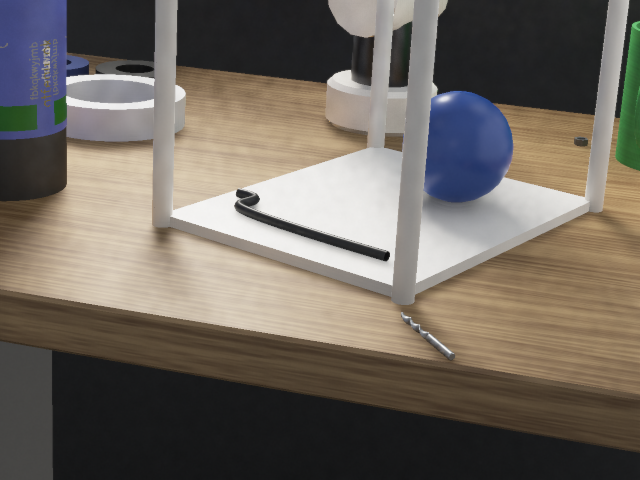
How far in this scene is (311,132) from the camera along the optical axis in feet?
3.550

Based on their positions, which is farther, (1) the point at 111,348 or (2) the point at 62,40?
(2) the point at 62,40

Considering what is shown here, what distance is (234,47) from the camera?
4.825ft

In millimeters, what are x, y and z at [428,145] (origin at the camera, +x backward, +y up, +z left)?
(-876, 58, -67)

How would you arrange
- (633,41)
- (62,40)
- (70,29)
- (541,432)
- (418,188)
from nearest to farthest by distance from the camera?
(541,432)
(418,188)
(62,40)
(633,41)
(70,29)

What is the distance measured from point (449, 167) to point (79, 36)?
74.5 cm

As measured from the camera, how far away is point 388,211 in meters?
0.886

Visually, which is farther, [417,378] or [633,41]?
[633,41]

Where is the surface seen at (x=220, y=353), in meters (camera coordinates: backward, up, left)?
(-0.719, -0.058, 0.051)

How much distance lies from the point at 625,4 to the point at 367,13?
23.3cm

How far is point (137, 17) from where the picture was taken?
1490mm

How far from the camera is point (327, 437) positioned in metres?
1.581

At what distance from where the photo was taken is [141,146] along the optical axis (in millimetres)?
1019

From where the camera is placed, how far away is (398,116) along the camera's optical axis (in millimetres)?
1075

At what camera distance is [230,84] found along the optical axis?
1.218 m

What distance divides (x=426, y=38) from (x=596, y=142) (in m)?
0.245

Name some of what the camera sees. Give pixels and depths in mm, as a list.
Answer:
- ball (465,147): 869 mm

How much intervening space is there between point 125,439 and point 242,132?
2.250 feet
